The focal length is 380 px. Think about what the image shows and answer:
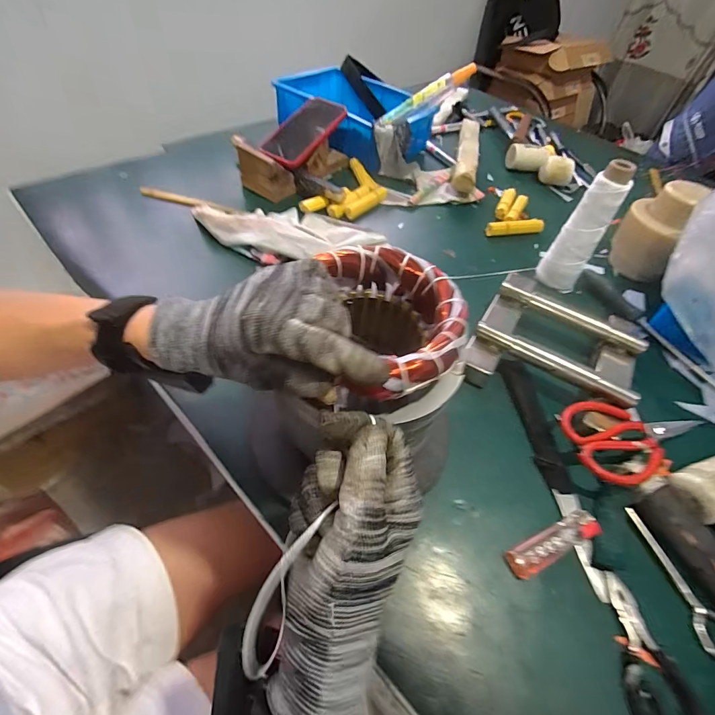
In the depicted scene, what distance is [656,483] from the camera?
352mm

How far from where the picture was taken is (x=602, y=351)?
47.1 centimetres

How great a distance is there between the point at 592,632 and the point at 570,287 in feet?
1.447

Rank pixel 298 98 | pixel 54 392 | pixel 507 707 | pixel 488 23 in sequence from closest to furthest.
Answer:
pixel 507 707
pixel 298 98
pixel 54 392
pixel 488 23

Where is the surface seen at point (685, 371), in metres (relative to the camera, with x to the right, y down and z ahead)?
(0.415, 0.018, 0.481)

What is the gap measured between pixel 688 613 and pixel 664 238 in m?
0.464

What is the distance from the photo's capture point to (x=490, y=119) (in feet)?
3.034

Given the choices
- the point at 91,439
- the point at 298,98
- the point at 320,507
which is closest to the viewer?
the point at 320,507

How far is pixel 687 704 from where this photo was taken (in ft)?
0.884

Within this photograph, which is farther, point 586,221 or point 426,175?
point 426,175

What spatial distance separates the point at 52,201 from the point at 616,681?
2.895 ft

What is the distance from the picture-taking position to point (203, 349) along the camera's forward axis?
245 mm

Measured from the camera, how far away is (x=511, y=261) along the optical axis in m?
0.604

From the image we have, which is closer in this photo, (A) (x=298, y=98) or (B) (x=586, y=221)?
(B) (x=586, y=221)

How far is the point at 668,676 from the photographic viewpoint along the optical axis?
278 millimetres

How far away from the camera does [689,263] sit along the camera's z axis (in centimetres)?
44.3

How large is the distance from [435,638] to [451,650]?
1.3 centimetres

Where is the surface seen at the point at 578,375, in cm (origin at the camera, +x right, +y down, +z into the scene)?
(24.0, 2.0, 41.4)

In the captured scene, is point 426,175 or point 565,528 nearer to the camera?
point 565,528

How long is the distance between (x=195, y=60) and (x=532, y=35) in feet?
4.233

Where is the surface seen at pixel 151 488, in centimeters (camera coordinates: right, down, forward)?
(-58.4, 37.0, 107.7)

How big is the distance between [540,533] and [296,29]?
1.586m

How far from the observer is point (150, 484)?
107.7cm
